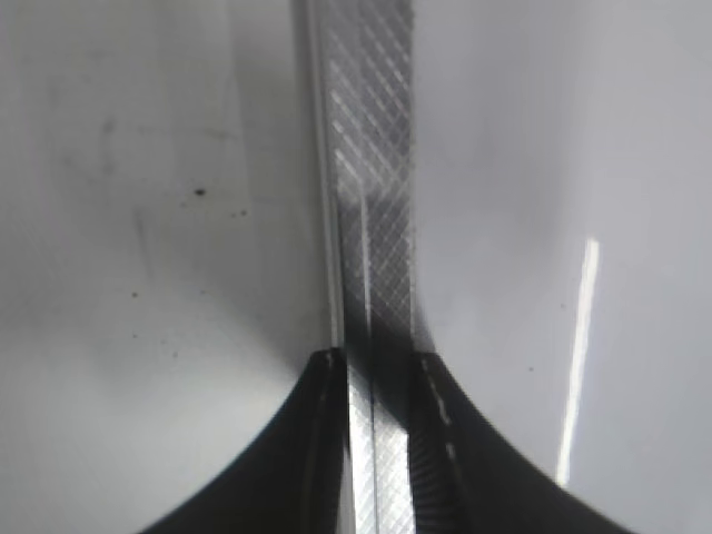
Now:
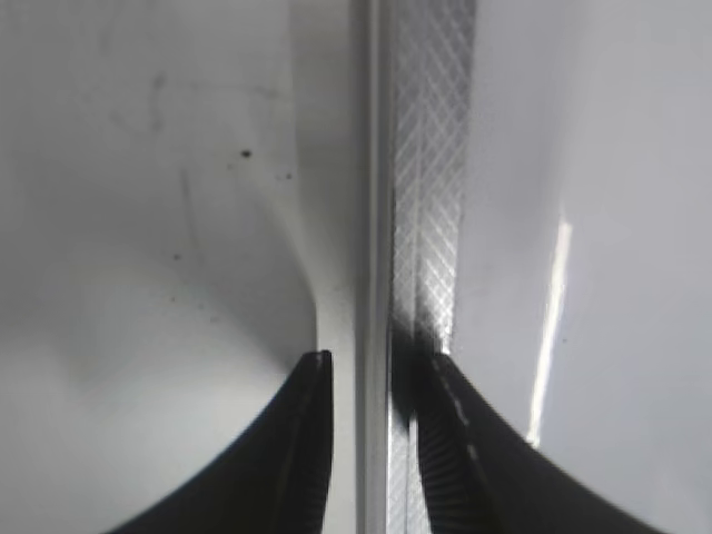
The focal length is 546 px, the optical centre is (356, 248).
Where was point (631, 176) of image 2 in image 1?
[592, 201]
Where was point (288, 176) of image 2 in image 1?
[243, 212]
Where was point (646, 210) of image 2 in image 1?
[613, 235]
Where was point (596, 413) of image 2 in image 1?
[579, 442]
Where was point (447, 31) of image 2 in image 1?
[385, 69]
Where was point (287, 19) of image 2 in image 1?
[228, 64]
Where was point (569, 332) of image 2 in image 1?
[541, 360]
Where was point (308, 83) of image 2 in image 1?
[254, 124]
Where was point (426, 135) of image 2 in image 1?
[373, 169]
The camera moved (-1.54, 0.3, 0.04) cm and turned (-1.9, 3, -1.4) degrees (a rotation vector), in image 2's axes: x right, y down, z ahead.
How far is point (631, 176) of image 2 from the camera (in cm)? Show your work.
Match in image 1: (592, 201)
Lens distortion: small
Without the rotation = (592, 201) rotated by (1.9, -3, 1.4) degrees = (561, 189)
Parallax in x = 561 - 631 = -70 px
Pixels from centre = 561 - 356 = 205 px
Depth = (focal length * move right - pixels from centre * move ahead) / parallax = (546 * (-1.54) - 205 * 0.04) / (-70) = (-840.84 - 8.2) / (-70) = -849.04 / (-70) = 12.1 cm
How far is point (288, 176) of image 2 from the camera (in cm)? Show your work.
Match in image 1: (243, 212)
Lens distortion: small
Without the rotation = (243, 212) rotated by (1.9, -3, 1.4) degrees = (214, 190)
Parallax in x = 214 - 288 = -74 px
Pixels from centre = 214 - 356 = -142 px
Depth = (focal length * move right - pixels from centre * move ahead) / parallax = (546 * (-1.54) - (-142) * 0.04) / (-74) = (-840.84 - (-5.68)) / (-74) = -835.16 / (-74) = 11.3 cm
